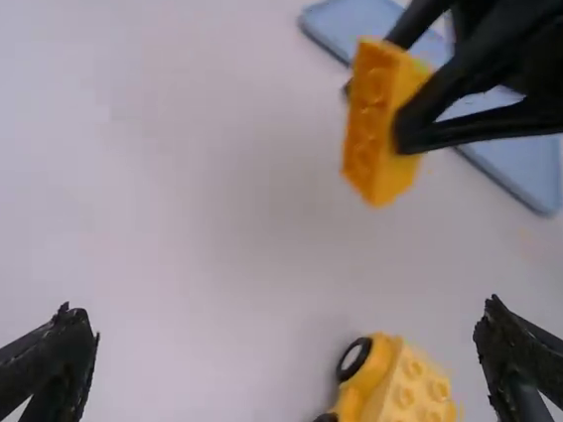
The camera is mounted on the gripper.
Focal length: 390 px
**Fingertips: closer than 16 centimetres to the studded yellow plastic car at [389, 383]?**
Yes.

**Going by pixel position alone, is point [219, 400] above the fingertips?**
No.

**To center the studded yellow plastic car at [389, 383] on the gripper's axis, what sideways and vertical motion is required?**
Right: 54 millimetres, down: 95 millimetres.

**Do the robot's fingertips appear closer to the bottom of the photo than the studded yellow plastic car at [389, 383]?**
No.

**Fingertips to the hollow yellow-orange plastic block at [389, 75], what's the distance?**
Approx. 92 millimetres.

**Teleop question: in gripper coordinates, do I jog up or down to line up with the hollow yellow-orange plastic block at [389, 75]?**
Up.

